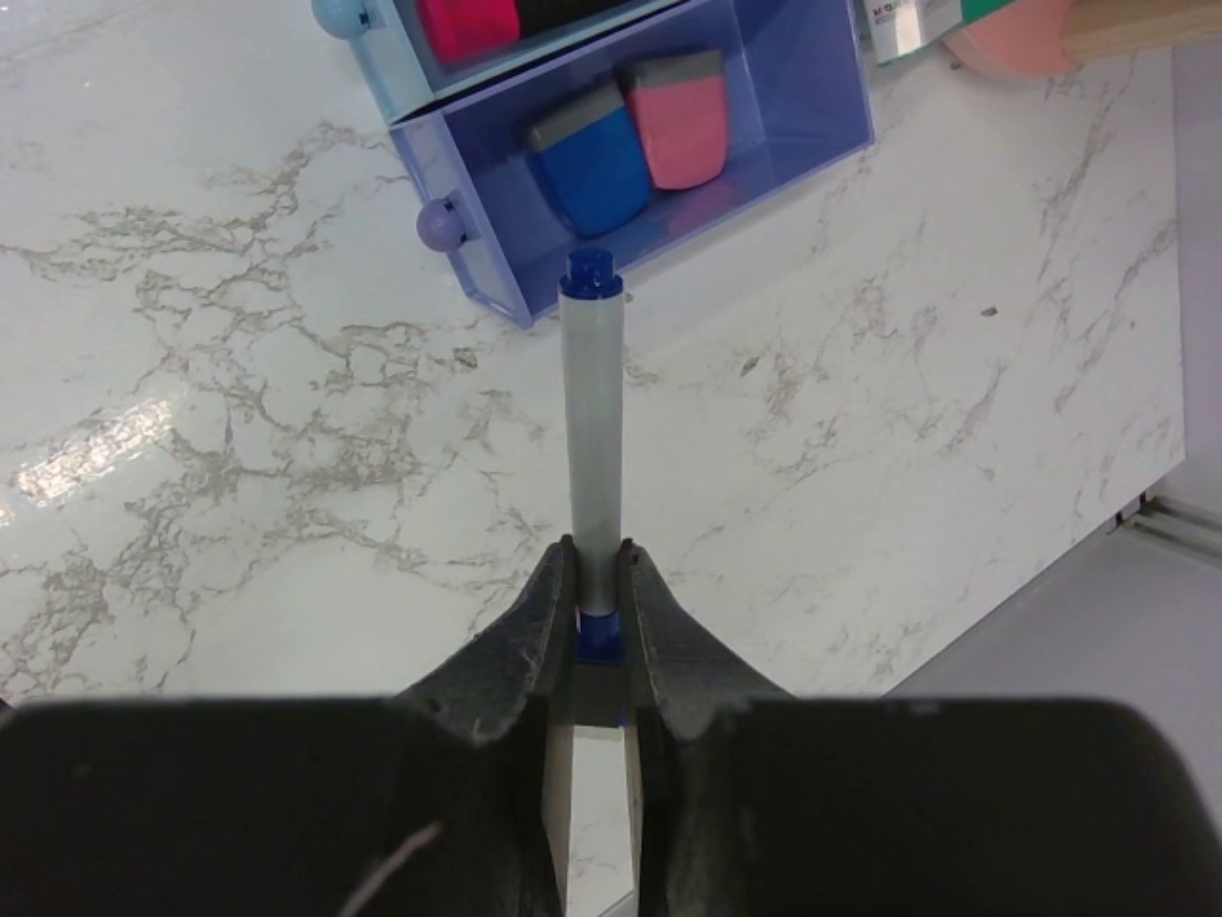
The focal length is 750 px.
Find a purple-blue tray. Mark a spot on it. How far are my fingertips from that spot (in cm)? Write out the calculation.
Where the fingertips would meet: pixel (597, 564), depth: about 14.9 cm
Purple-blue tray: pixel (795, 86), depth: about 32.1 cm
Forward = object depth - fingertip depth = 32.1 - 14.9 = 17.2 cm
Right of the fingertips: about 8.3 cm
Down from the fingertips: about -18.2 cm
Total distance = sqrt(forward^2 + right^2 + down^2) = sqrt(17.2^2 + 8.3^2 + (-18.2)^2) = 26.4 cm
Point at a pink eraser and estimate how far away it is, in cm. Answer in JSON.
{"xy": [676, 94], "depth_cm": 30.8}
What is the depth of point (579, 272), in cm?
11.1
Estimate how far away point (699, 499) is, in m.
0.406
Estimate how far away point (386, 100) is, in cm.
28.4
